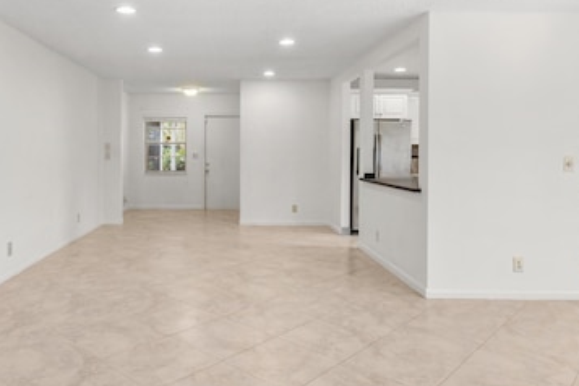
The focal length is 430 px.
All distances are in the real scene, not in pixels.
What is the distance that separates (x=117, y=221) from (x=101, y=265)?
274 centimetres

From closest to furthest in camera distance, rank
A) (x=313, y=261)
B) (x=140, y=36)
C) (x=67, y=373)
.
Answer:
(x=67, y=373) → (x=140, y=36) → (x=313, y=261)

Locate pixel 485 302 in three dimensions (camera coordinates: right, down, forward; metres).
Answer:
(1.62, 0.90, 4.05)

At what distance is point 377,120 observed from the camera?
20.7 feet

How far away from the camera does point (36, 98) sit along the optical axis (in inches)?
173

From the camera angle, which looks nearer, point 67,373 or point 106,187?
point 67,373

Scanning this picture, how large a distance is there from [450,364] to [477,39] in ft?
8.78

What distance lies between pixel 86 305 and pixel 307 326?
5.86 feet

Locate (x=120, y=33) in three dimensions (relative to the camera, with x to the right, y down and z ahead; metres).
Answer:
(-1.75, -1.65, 4.11)

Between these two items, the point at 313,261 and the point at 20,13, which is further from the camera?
the point at 313,261

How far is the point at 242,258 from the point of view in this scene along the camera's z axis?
523 centimetres

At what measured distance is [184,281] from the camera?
4219 millimetres

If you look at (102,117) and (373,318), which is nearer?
(373,318)

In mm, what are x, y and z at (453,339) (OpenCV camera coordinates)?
(1066, 969, 3211)

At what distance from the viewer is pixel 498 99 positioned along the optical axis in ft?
13.1

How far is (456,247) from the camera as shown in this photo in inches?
161

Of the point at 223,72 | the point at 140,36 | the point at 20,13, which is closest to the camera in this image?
the point at 20,13

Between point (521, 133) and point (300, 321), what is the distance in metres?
2.51

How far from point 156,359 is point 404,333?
172 cm

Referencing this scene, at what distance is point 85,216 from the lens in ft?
20.4

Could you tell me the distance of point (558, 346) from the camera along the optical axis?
3230 mm

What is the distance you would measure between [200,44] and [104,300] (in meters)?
2.91

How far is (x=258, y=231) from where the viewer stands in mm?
7074
